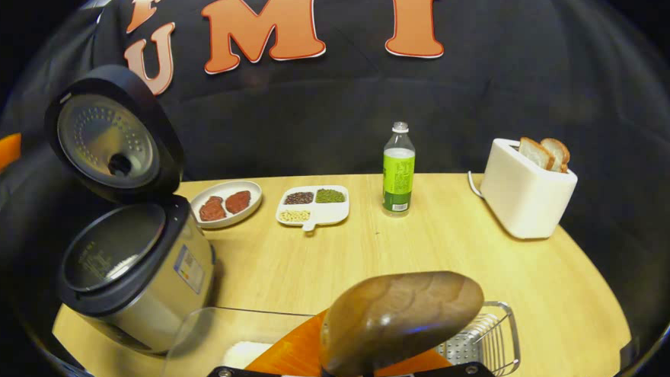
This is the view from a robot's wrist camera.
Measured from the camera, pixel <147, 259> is 7 inches away.
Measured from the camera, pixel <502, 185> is 16 inches away.
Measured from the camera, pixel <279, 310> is 11 inches away.
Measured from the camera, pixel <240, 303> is 12 inches away.
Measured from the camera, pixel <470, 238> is 15 inches away.
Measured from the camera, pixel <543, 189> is 12 inches away.
